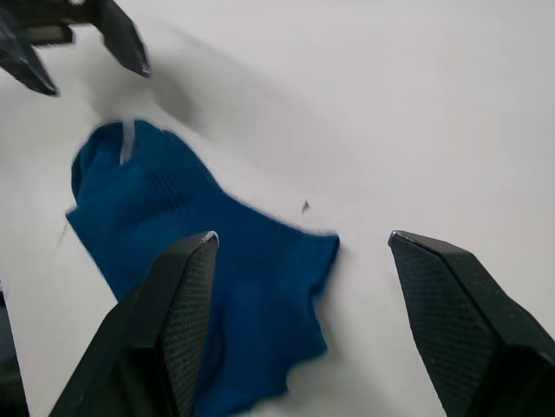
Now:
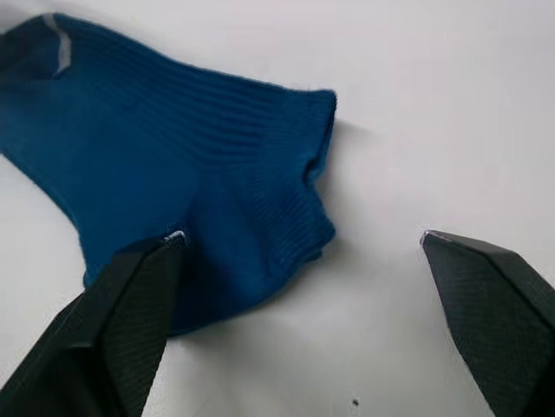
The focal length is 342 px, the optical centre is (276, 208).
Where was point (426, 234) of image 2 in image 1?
on the gripper
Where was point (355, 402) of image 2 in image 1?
out of view
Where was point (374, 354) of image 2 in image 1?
out of view
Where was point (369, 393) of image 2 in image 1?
out of view
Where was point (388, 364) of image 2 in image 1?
out of view
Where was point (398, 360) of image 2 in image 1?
out of view
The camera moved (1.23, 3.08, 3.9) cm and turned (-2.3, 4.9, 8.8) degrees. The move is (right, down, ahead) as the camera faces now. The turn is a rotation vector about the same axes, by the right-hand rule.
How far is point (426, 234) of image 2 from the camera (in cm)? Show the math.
Match in image 1: it moves with the camera, so can't triangulate
Estimated depth ≈ 9.8 cm
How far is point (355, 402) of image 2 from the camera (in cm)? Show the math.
Match in image 1: out of view, so can't triangulate
Estimated depth ≈ 8.7 cm
